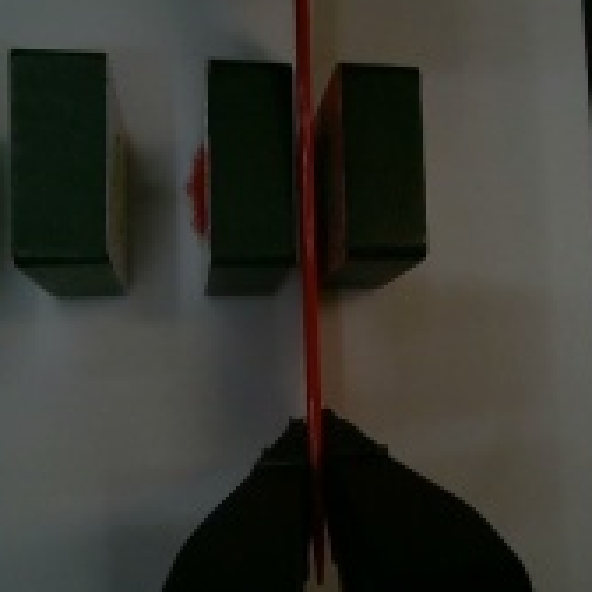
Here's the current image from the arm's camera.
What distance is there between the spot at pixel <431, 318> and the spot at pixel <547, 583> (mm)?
70

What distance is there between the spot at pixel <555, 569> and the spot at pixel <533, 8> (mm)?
135

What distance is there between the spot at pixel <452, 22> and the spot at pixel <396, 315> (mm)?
74

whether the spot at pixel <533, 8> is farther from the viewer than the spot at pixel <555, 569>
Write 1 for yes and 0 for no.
1

